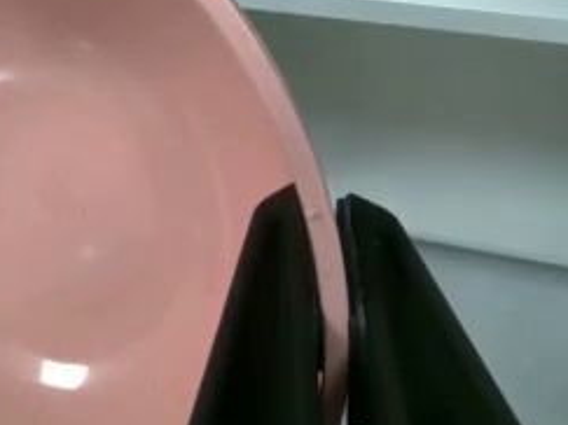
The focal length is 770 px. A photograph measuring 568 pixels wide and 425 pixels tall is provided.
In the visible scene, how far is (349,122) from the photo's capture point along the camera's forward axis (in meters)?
0.60

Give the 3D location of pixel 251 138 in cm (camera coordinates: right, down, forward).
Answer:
(-0.5, -1.2, 13.2)

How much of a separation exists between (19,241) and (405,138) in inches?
17.80

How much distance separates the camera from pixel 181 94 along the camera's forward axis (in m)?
0.14

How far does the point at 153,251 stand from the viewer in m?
0.16

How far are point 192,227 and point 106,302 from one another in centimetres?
2.9

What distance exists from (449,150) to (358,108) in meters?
0.08

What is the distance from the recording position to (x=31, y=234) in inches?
6.52

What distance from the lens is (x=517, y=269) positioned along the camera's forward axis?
26.06 inches

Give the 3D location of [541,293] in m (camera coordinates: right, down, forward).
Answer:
(0.220, 0.070, 0.655)

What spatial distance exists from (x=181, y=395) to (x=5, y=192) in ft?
0.19

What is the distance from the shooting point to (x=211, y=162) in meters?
0.14

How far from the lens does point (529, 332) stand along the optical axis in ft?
2.13

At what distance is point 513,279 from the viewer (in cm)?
66.2

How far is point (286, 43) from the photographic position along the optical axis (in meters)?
0.62

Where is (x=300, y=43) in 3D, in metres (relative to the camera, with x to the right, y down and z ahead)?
(0.014, -0.135, 0.621)

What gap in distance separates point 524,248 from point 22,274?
0.45m
